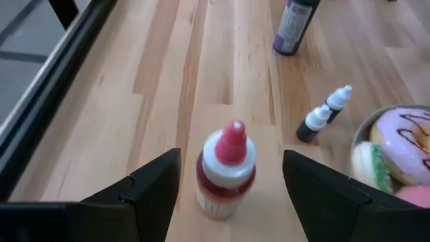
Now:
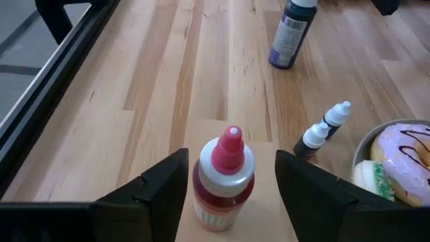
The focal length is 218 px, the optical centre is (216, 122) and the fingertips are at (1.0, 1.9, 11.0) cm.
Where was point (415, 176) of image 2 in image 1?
[410, 156]
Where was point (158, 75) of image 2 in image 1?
[165, 60]
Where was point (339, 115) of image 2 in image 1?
[341, 99]
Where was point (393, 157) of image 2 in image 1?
[391, 139]
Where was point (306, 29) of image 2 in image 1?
[311, 15]
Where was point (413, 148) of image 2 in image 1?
[410, 131]
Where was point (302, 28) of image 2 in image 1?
[307, 14]
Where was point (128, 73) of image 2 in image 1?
[136, 57]
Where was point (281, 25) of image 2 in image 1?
[287, 11]
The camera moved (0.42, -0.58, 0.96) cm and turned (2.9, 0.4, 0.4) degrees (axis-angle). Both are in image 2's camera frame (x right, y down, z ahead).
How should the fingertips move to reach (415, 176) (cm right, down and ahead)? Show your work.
Match in image 1: (410, 156)
Lens distortion: small
Without the rotation = (410, 156) rotated by (-2.9, -0.4, -0.4) degrees = (409, 166)
Shift in y = 166 - 176 = -10 px
Pixels from centre = 166 - 122 = 44 px
Depth = (focal length * move down - pixels from centre * move ahead) / shift = (218 * (-0.58) - 44 * 0.96) / (-10) = (-126.44 - 42.24) / (-10) = -168.68 / (-10) = 16.9 cm
Right of the camera ≈ 15.6 cm
Down from the camera ≈ 4.2 cm
From the fingertips = (right, down, depth) - fingertips = (15.6, 4.2, 16.9) - (1.0, 1.9, 11.0) = (14.6, 2.3, 5.9) cm
Is that point where the fingertips would close? no
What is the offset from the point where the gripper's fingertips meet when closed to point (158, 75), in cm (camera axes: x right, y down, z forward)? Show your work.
Match in image 1: (165, 60)
Lens distortion: small
Without the rotation = (165, 60) rotated by (-2.9, -0.4, -0.4) degrees = (164, 72)
Shift in x = 164 - 158 = 6 px, too small to triangulate
Estimated depth ≈ 26.6 cm
Right of the camera = (x - centre x) * depth / focal length = (158 - 216) * 26.6 / 218 = -7.1 cm
Down from the camera = (y - centre y) * depth / focal length = (75 - 122) * 26.6 / 218 = -5.7 cm
From the fingertips = (right, down, depth) - fingertips = (-7.1, -5.7, 26.6) - (1.0, 1.9, 11.0) = (-8.1, -7.6, 15.6) cm
Is that point where the fingertips would close? no
